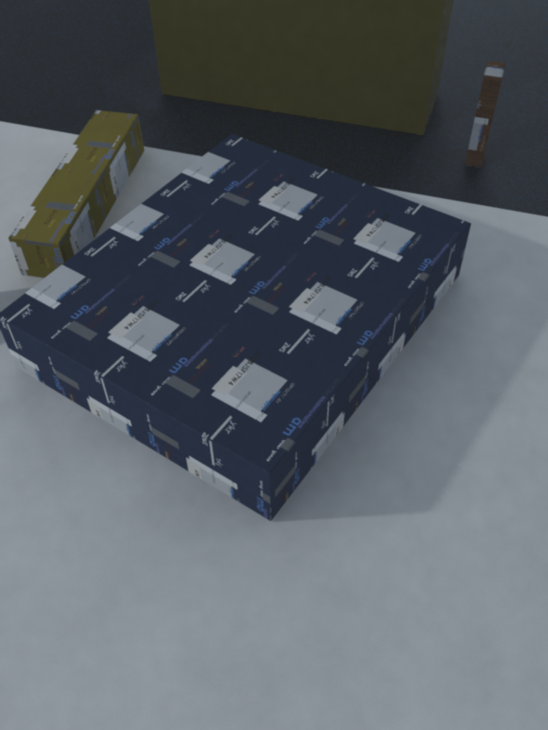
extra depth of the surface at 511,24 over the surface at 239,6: 0.6 meters
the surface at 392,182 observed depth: 2.1 meters
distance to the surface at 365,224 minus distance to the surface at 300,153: -1.6 meters
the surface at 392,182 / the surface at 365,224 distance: 1.6 meters
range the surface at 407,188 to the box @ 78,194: 1.6 meters
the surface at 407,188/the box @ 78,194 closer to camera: the box @ 78,194
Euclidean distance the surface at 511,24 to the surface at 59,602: 2.9 meters
